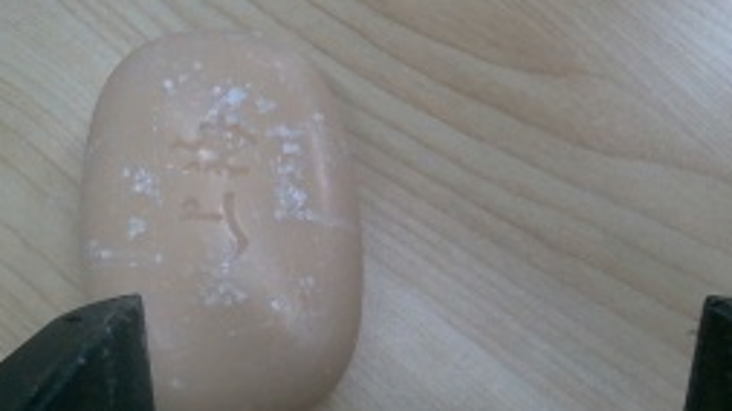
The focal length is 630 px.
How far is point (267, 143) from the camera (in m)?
0.129
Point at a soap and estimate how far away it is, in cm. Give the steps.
Pixel: (218, 189)
Endpoints: (82, 231), (360, 231)
Span in the image = 360 − 82 = 278 px
Physical span ≈ 5.5 cm
Depth = focal length × physical span ÷ span in the image = 630 × 5.5 ÷ 278 = 12.5 cm
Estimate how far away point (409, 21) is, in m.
0.174
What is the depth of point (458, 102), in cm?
16.7
